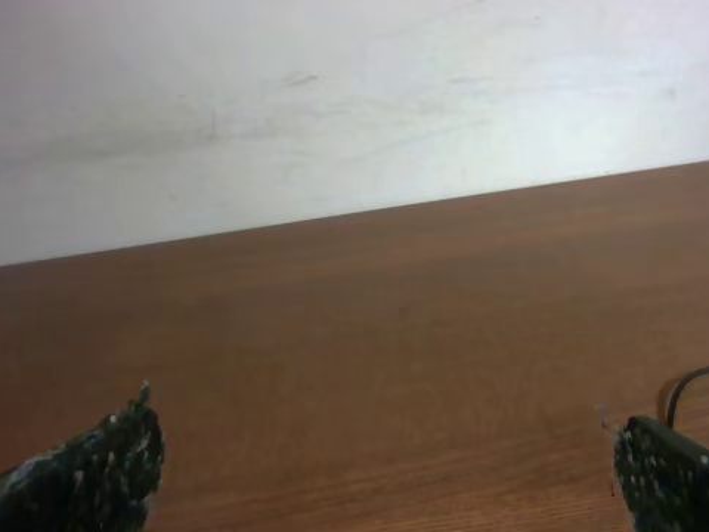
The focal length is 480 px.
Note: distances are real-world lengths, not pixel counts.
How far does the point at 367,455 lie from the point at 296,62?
43.2 centimetres

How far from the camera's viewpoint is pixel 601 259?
442mm

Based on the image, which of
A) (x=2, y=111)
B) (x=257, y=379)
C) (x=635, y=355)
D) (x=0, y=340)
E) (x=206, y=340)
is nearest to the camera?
(x=635, y=355)

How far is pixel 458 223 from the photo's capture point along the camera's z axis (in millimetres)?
557

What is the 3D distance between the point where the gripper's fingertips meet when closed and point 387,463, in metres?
0.215

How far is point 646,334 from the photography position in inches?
13.54

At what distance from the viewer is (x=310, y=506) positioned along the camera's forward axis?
276 millimetres

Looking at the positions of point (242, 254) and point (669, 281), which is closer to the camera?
point (669, 281)

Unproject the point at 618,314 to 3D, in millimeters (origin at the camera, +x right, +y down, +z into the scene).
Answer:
(214, 39, 370)

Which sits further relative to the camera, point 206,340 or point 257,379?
point 206,340

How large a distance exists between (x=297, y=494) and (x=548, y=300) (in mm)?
255

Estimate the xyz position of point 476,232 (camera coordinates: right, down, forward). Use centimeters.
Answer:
(13.7, -3.7, 52.8)

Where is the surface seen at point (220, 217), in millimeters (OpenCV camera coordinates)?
(-170, -62, 635)

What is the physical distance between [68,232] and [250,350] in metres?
0.376

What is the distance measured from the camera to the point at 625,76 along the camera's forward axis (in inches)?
21.62

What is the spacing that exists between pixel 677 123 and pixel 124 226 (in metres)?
0.721

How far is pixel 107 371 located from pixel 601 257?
45.8cm

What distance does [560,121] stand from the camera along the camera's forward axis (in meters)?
0.576

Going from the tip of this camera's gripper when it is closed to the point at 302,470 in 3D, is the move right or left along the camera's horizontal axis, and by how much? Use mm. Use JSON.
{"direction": "left", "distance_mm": 40}

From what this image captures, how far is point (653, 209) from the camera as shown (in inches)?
20.00

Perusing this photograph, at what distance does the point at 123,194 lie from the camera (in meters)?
0.619

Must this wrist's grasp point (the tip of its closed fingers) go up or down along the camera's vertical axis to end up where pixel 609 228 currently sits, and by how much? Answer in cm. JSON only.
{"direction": "up", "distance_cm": 7.4}

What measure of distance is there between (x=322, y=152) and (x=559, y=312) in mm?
345

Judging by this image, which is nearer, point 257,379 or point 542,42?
point 257,379

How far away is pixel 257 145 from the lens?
59.0cm

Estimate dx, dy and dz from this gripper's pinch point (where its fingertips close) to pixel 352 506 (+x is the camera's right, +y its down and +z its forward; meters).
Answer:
(-0.009, 0.101, 0.175)

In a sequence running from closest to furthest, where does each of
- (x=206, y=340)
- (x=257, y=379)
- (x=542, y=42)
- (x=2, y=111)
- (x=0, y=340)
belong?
(x=257, y=379) → (x=206, y=340) → (x=0, y=340) → (x=542, y=42) → (x=2, y=111)
